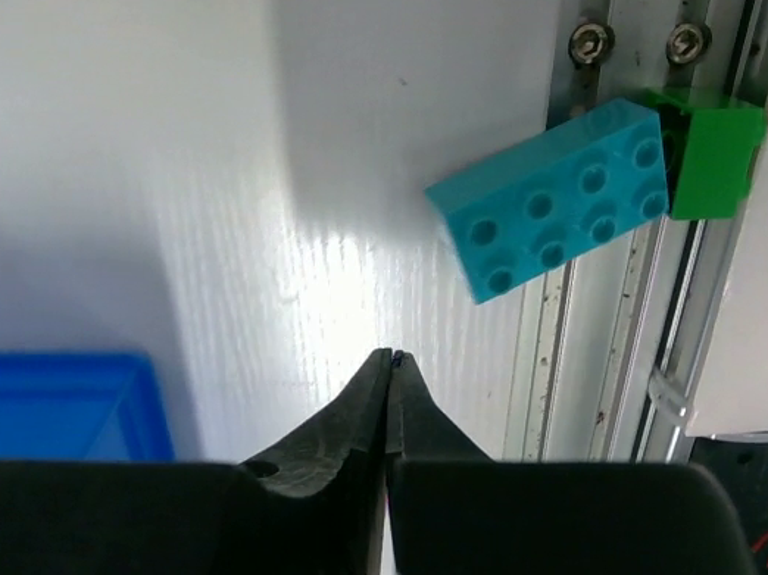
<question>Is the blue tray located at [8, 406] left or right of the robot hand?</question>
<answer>My answer: left.</answer>
